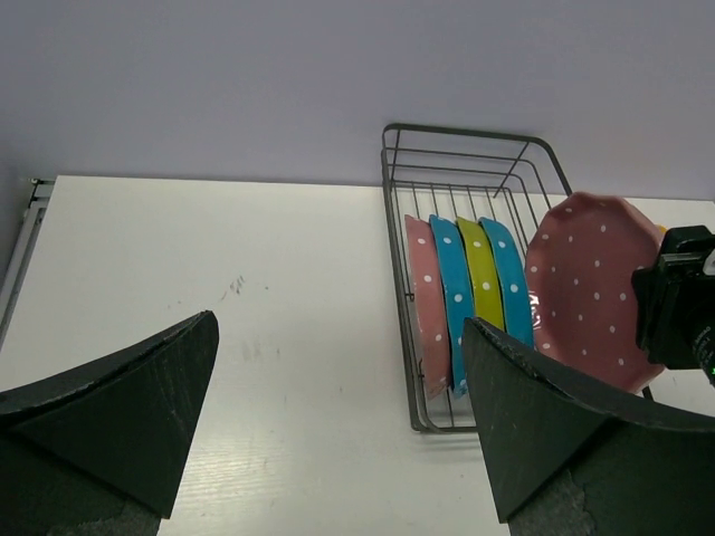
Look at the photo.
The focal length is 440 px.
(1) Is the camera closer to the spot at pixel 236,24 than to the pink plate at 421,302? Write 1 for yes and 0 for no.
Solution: 0
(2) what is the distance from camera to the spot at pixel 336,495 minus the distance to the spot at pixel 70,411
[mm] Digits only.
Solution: 376
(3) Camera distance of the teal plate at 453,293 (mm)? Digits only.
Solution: 385
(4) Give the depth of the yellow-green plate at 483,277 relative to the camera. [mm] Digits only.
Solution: 396
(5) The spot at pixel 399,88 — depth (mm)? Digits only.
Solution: 531
